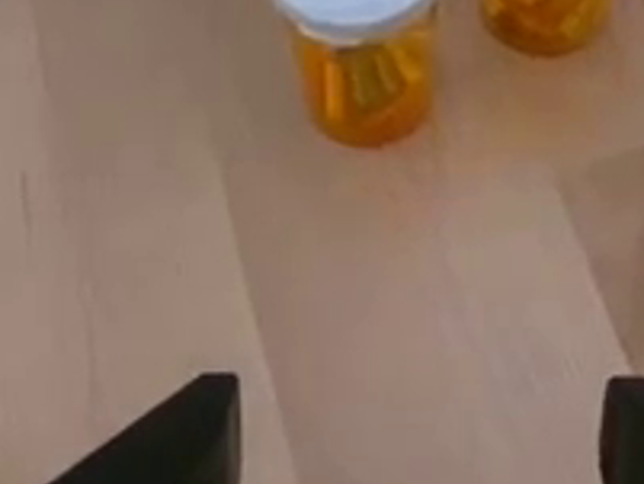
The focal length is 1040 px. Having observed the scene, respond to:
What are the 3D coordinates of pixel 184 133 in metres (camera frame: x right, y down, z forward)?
(-0.041, -0.033, 0.314)

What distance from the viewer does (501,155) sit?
30.1 cm

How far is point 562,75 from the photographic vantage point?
31.1cm

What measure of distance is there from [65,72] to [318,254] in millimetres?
103

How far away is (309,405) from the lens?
0.275 meters

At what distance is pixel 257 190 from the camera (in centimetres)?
30.3

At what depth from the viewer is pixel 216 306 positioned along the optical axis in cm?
28.9

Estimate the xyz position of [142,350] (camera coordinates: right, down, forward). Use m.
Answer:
(-0.049, 0.030, 0.286)

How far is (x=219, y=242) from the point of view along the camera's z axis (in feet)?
0.976

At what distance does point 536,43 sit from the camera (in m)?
0.309

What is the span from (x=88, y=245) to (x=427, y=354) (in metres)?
0.102

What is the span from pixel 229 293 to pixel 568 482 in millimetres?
104

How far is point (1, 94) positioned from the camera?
32.5 cm

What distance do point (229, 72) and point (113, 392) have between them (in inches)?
4.13

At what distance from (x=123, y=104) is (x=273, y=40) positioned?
0.051m

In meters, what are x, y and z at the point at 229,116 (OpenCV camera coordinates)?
(-0.028, -0.038, 0.315)

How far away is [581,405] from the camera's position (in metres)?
0.268
